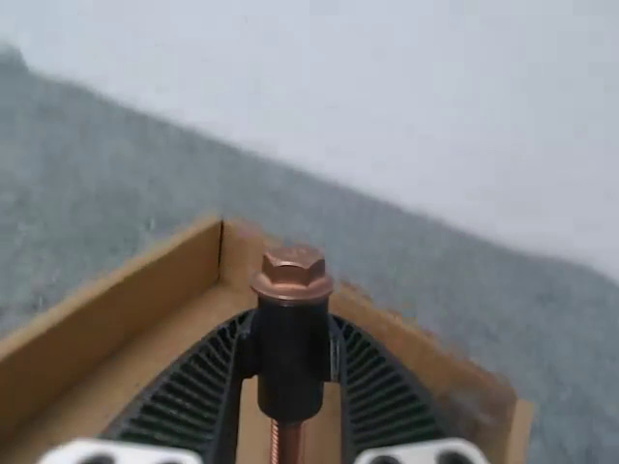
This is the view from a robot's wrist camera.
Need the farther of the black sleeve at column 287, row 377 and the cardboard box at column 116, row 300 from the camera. the cardboard box
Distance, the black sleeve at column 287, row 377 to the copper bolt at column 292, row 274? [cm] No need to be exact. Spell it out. three centimetres
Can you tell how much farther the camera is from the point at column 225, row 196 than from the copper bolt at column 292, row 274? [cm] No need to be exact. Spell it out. eighteen centimetres
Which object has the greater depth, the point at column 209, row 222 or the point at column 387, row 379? the point at column 209, row 222
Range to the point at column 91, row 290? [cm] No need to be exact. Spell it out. sixteen centimetres
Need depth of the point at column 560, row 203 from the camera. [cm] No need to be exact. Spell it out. thirty centimetres
